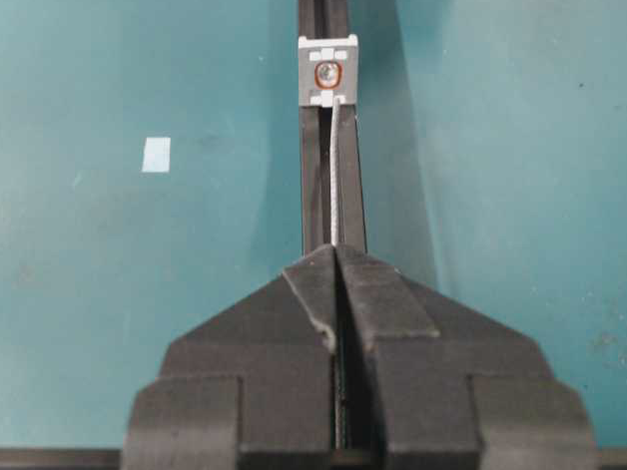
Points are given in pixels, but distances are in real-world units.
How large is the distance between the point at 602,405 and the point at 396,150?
12.1 cm

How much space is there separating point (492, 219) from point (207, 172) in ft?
0.37

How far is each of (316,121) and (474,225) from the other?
0.237ft

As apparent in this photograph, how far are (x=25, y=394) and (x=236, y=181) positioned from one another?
0.352ft

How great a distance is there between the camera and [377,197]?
25.2cm

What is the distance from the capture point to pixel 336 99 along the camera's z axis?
216mm

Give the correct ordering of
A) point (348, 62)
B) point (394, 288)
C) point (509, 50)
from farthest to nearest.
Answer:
1. point (509, 50)
2. point (348, 62)
3. point (394, 288)

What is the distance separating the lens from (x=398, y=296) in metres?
0.10

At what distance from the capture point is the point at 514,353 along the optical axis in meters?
0.08

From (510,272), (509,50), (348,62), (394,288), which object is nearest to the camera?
(394,288)

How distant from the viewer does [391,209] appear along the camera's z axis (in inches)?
9.80

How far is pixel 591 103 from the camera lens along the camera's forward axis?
276 mm

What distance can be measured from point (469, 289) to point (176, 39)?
176 millimetres

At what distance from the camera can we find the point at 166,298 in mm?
230

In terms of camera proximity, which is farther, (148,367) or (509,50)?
(509,50)

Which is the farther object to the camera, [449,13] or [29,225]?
[449,13]

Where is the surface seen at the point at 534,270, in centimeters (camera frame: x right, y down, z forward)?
(8.0, 1.3, 23.4)

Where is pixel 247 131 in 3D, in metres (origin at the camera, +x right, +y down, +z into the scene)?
(-0.028, -0.043, 0.270)

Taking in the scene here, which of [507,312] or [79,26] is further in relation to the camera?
[79,26]

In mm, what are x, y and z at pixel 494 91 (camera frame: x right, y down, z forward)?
(78, -62, 280)

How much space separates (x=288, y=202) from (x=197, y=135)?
5.1cm

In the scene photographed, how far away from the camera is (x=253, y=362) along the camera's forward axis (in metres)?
0.08

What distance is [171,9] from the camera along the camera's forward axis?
1.021 feet
